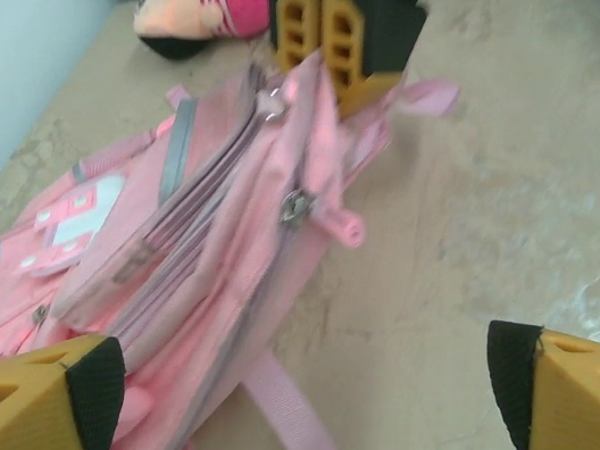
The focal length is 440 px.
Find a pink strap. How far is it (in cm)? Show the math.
Pixel: (289, 407)
Edge pixels: (272, 427), (310, 402)
Apparent size = sqrt((310 - 272)**2 + (427 - 402)**2) = 45 px
Actual size ~ 3.0 cm
Depth = focal length * actual size / apparent size = 440 * 3.0 / 45 = 29.3 cm
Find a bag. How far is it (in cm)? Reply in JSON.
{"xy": [201, 234], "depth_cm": 18.1}
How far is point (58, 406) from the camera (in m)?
0.071
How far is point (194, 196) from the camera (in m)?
0.183
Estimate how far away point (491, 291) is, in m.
0.295
